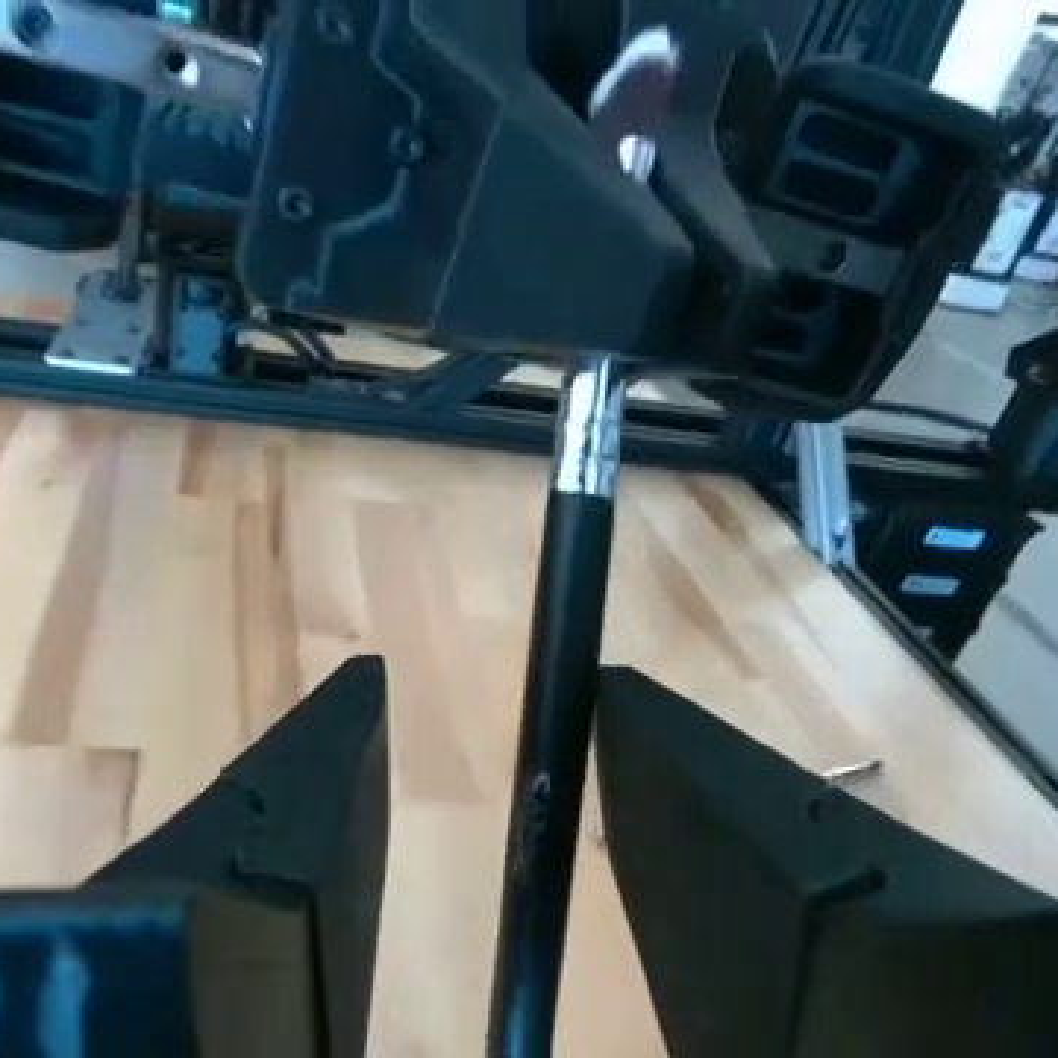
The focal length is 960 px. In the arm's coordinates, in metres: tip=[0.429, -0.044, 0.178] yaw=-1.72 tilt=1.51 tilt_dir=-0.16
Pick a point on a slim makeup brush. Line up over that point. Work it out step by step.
Slim makeup brush: at (548, 706)
Going straight down, the gripper lands at: (504, 703)
Offset right in the image: about 0.004 m
Offset up in the image: about -0.004 m
Image right, in the arm's axes = (cos(yaw), sin(yaw)) = (cos(-1.72), sin(-1.72)) = (-0.149, -0.989)
Image up, in the arm's axes = (-sin(yaw), cos(yaw)) = (0.989, -0.149)
Move = offset right * image right + offset up * image up = 0.004 * (-0.149, -0.989) + (-0.004) * (0.989, -0.149) = (-0.005, -0.003) m
Goal = tip + move = (0.429, -0.044) + (-0.005, -0.003) = (0.424, -0.047) m
Distance to move = sqrt((-0.005)^2 + (-0.003)^2) = 0.006 m
Lined up before the move (within 0.02 m)? 0.006 < 0.02, so yes
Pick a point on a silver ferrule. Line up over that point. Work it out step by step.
Silver ferrule: at (586, 442)
Going straight down, the gripper lands at: (504, 703)
Offset right in the image: about 0.003 m
Offset up in the image: about 0.008 m
Image right, in the arm's axes = (cos(yaw), sin(yaw)) = (cos(-1.72), sin(-1.72)) = (-0.149, -0.989)
Image up, in the arm's axes = (-sin(yaw), cos(yaw)) = (0.989, -0.149)
Move = offset right * image right + offset up * image up = 0.003 * (-0.149, -0.989) + 0.008 * (0.989, -0.149) = (0.007, -0.004) m
Goal = tip + move = (0.429, -0.044) + (0.007, -0.004) = (0.436, -0.048) m
Distance to move = sqrt(0.007^2 + (-0.004)^2) = 0.008 m
Lined up before the move (within 0.02 m)? 0.008 < 0.02, so yes
